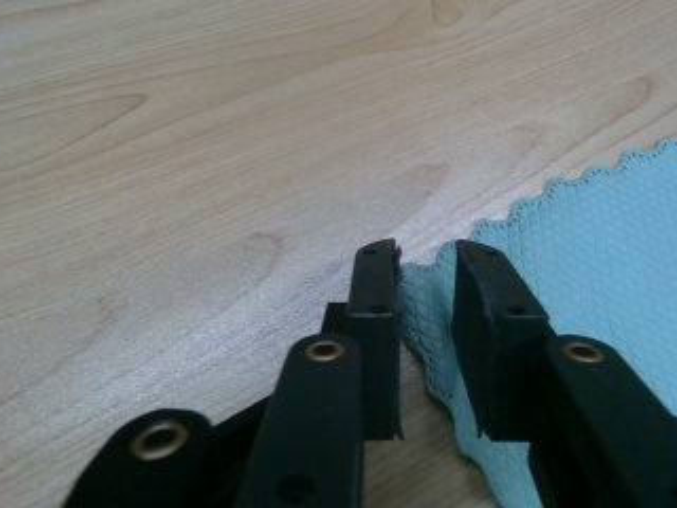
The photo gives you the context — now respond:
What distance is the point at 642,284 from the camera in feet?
0.37

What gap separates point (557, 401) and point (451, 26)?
14.0 centimetres

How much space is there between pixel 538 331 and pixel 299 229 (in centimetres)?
7.1

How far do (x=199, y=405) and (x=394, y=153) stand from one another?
0.08m

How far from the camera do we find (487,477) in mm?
87

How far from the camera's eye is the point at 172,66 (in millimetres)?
150

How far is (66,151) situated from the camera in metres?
0.14

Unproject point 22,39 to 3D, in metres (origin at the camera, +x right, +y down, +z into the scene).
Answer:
(-0.100, -0.068, 0.155)

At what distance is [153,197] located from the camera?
0.422 ft

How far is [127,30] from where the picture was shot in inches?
6.19

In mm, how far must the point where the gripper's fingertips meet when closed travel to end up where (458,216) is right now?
25

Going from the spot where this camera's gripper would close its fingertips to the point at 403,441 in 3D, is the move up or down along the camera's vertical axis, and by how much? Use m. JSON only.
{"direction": "down", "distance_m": 0.034}

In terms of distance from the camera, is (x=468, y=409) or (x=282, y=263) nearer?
(x=468, y=409)

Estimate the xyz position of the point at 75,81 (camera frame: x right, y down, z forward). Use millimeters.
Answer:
(-80, -53, 147)

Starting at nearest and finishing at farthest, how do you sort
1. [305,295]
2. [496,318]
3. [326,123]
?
1. [496,318]
2. [305,295]
3. [326,123]

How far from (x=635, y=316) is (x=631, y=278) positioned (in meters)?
0.01

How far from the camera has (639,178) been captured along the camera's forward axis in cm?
12.9

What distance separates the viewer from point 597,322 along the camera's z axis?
0.10 m

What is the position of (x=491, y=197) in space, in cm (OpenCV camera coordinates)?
(4.4, -1.6, 12.7)

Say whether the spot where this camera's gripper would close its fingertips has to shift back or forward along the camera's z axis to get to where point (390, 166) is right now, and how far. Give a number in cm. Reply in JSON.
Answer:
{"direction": "forward", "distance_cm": 2.0}

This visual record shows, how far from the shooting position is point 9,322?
11.4 cm

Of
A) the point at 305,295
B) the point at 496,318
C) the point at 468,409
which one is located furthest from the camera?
the point at 305,295

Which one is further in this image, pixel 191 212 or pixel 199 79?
pixel 199 79

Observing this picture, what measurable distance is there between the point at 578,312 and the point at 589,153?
5.4 cm

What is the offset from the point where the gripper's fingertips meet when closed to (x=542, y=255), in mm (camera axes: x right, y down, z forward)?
(34, -7, 6)
